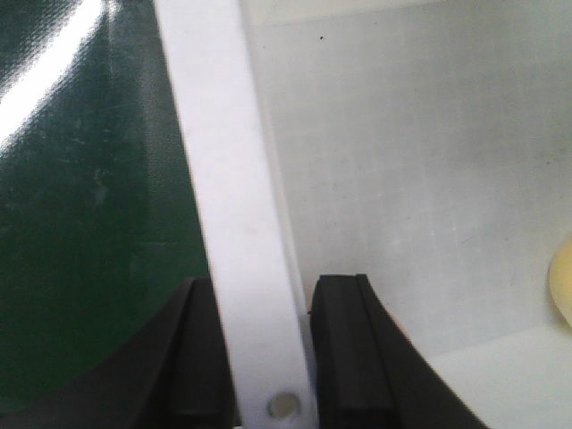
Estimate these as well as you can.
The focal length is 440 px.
Estimate the depth separation of the spot at pixel (428, 357) relative to the spot at pixel (189, 129). A rough figure will do. Say it as you would aloud.
=> twenty-four centimetres
what is distance of the spot at pixel (541, 73) to the camera
A rough figure will do. Say it as you would aloud.
=> thirty-three centimetres
Need to know the nearer one: the spot at pixel (239, 259) or the spot at pixel (487, 73).
=> the spot at pixel (239, 259)
I want the one farther from the camera, the spot at pixel (294, 271) or the spot at pixel (491, 176).
=> the spot at pixel (491, 176)
Measure how far the spot at pixel (487, 73) and the spot at pixel (239, 259) are from each other. A rough figure will do. Say it as you would aloud.
=> thirty-one centimetres
